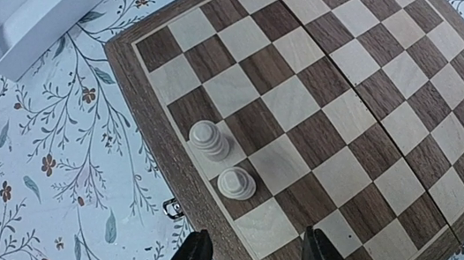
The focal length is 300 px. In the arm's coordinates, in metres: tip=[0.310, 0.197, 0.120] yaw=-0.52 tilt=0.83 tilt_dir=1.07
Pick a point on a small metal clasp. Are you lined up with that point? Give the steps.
Small metal clasp: at (172, 202)
Going straight down, the gripper lands at: (258, 226)
Offset right in the picture ≈ -0.060 m
Offset up in the picture ≈ 0.015 m
Picture right, in the arm's axes = (cos(yaw), sin(yaw)) = (cos(-0.52), sin(-0.52)) = (0.868, -0.497)
Picture up, in the arm's axes = (-sin(yaw), cos(yaw)) = (0.497, 0.868)
Move = offset right × picture right + offset up × picture up = -0.060 × (0.868, -0.497) + 0.015 × (0.497, 0.868) = (-0.045, 0.043) m
New position = tip + move = (0.310, 0.197) + (-0.045, 0.043) = (0.265, 0.240) m
Distance to move = √((-0.045)² + 0.043²) = 0.062 m
Lined up (within 0.02 m)? 0.062 ≥ 0.02, so no
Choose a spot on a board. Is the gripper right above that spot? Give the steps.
Board: at (377, 127)
Going straight down, the gripper lands at: (258, 226)
Offset right in the picture ≈ 0.085 m
Offset up in the picture ≈ 0.061 m
Picture right, in the arm's axes = (cos(yaw), sin(yaw)) = (cos(-0.52), sin(-0.52)) = (0.868, -0.497)
Picture up, in the arm's axes = (-sin(yaw), cos(yaw)) = (0.497, 0.868)
Move = offset right × picture right + offset up × picture up = 0.085 × (0.868, -0.497) + 0.061 × (0.497, 0.868) = (0.104, 0.011) m
New position = tip + move = (0.310, 0.197) + (0.104, 0.011) = (0.414, 0.208) m
Distance to move = √(0.104² + 0.011²) = 0.105 m
Lined up (within 0.02 m)? 0.105 ≥ 0.02, so no
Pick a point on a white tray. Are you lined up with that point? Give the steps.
White tray: at (26, 5)
Going straight down, the gripper lands at: (258, 226)
Offset right in the picture ≈ -0.273 m
Offset up in the picture ≈ 0.219 m
Picture right, in the arm's axes = (cos(yaw), sin(yaw)) = (cos(-0.52), sin(-0.52)) = (0.868, -0.497)
Picture up, in the arm's axes = (-sin(yaw), cos(yaw)) = (0.497, 0.868)
Move = offset right × picture right + offset up × picture up = -0.273 × (0.868, -0.497) + 0.219 × (0.497, 0.868) = (-0.128, 0.326) m
New position = tip + move = (0.310, 0.197) + (-0.128, 0.326) = (0.182, 0.523) m
Distance to move = √((-0.128)² + 0.326²) = 0.350 m
Lined up (within 0.02 m)? 0.350 ≥ 0.02, so no
